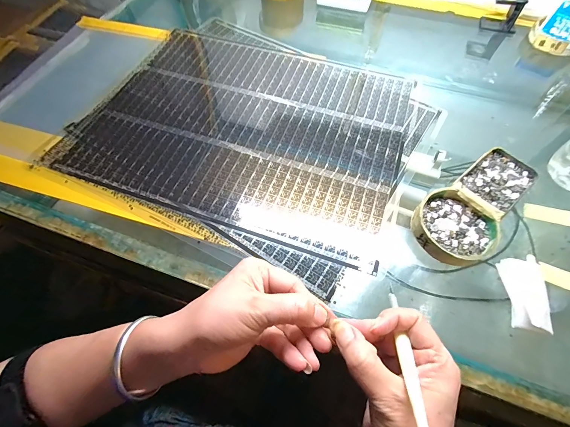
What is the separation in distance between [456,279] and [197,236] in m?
0.415

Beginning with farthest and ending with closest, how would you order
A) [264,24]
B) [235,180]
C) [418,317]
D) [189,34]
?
[264,24] → [189,34] → [235,180] → [418,317]

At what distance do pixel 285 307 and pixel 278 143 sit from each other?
24.7cm

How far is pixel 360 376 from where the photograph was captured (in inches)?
7.01

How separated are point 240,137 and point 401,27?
1.614 ft

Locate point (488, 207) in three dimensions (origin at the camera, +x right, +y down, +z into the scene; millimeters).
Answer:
(221, -7, 311)

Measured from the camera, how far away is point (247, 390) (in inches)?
17.88

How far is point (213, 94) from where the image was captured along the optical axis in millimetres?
428

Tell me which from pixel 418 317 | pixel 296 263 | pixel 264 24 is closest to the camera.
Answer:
pixel 418 317

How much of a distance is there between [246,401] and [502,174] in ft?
1.573

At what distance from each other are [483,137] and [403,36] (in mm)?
284

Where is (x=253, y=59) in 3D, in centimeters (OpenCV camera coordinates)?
(-5.1, -25.3, 46.8)

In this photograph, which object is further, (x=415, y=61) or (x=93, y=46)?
(x=415, y=61)

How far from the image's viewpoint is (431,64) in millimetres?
672

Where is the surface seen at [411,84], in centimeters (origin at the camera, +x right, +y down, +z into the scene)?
(19.3, -19.6, 43.4)

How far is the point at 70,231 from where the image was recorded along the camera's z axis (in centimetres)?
32.7

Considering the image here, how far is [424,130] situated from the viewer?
39.1 centimetres

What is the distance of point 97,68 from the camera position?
56.0cm

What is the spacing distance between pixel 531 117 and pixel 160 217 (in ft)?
2.601

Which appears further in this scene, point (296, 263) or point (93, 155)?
point (93, 155)

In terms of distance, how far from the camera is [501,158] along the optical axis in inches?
13.95

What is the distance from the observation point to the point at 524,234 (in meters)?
0.493

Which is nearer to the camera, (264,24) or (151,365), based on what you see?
(151,365)
